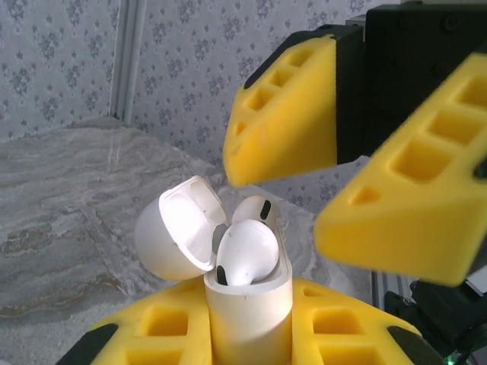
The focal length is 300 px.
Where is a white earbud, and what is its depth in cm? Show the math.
Position in the image: (247, 255)
Edge pixels: (218, 252), (278, 252)
Span in the image = 278 - 218 = 60 px
Real span ≈ 1.5 cm
Distance from the camera = focal length · real span / span in the image = 300 · 1.5 / 60 = 7.5 cm
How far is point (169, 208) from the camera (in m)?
0.07
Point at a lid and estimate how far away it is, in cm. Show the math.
Position in the image: (176, 227)
Edge pixels: (162, 195), (203, 273)
Span in the image = √((203 - 162)² + (273 - 195)²) = 88 px
Real span ≈ 2.0 cm
Distance from the camera = focal length · real span / span in the image = 300 · 2.0 / 88 = 6.8 cm
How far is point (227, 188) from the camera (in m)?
0.65
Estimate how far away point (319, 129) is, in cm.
12.6
